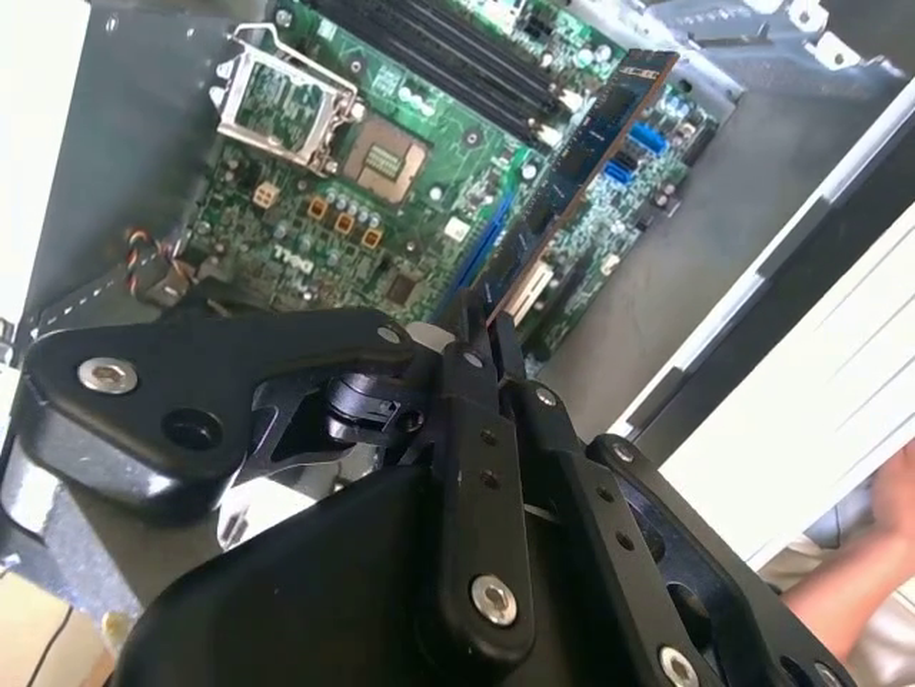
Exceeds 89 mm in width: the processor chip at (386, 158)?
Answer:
No
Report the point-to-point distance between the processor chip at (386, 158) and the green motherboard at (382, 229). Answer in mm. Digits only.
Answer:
44
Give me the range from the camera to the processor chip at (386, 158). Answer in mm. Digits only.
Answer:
334
